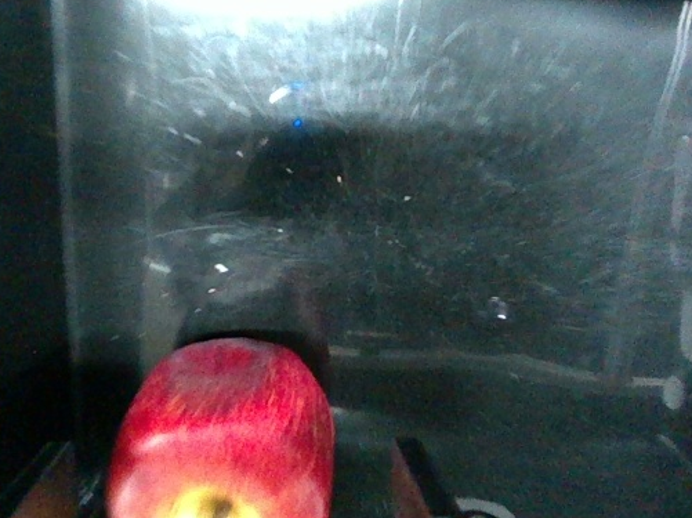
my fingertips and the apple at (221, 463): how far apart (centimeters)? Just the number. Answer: 2.7
